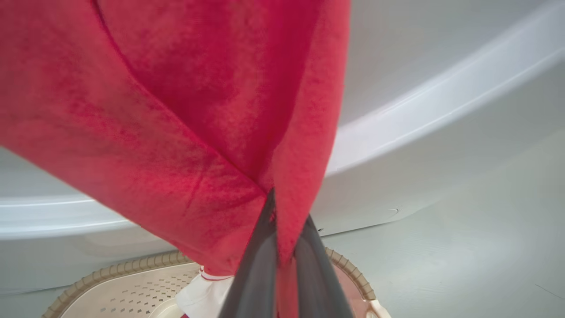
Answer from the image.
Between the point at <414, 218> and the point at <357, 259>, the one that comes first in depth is the point at <357, 259>.
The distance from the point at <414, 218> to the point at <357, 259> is 10.6 centimetres.
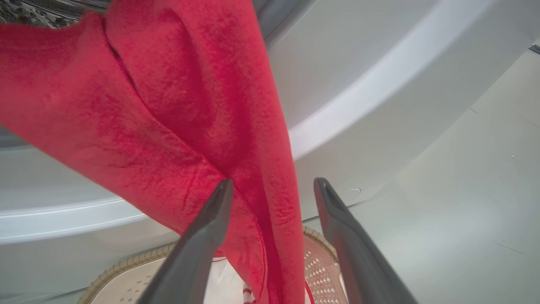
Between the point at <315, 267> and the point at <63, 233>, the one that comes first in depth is the point at <63, 233>.
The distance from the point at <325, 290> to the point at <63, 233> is 24.8 centimetres.
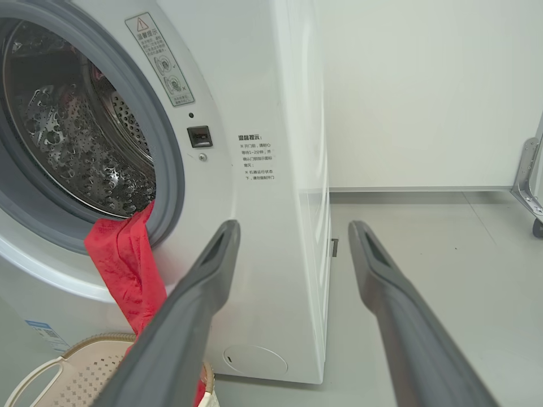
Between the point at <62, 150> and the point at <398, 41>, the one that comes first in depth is the point at <62, 150>.
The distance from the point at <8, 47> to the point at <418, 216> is 83.8 centimetres.
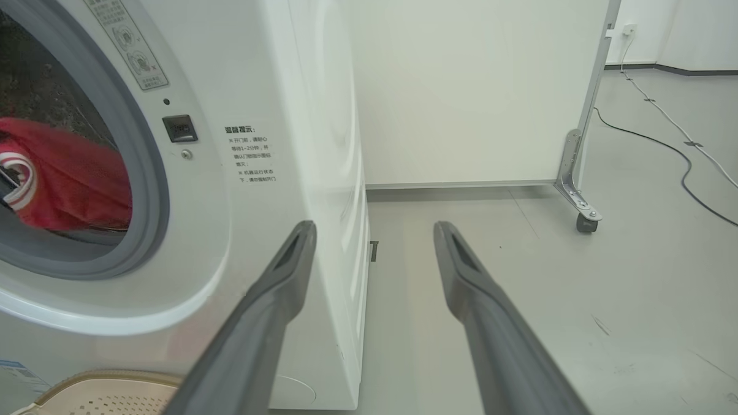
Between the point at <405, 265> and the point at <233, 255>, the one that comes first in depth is the point at <233, 255>.
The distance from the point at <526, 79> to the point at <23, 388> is 106.9 centimetres.
